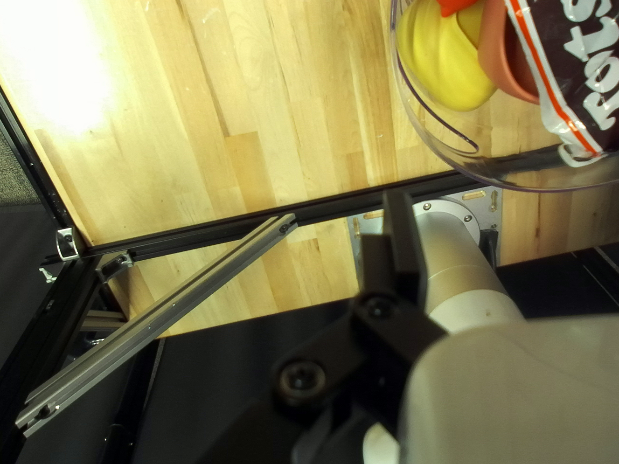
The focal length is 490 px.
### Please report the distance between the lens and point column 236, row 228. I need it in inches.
~22.3 inches

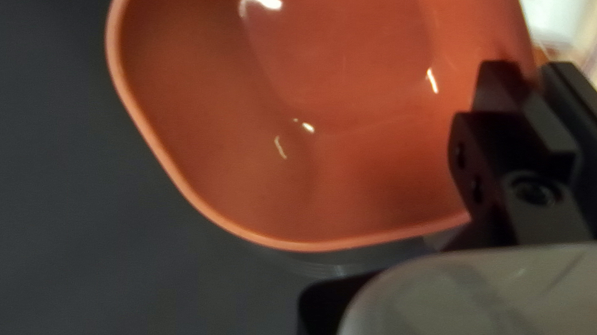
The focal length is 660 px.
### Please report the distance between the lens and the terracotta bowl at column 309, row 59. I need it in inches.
~7.6 inches

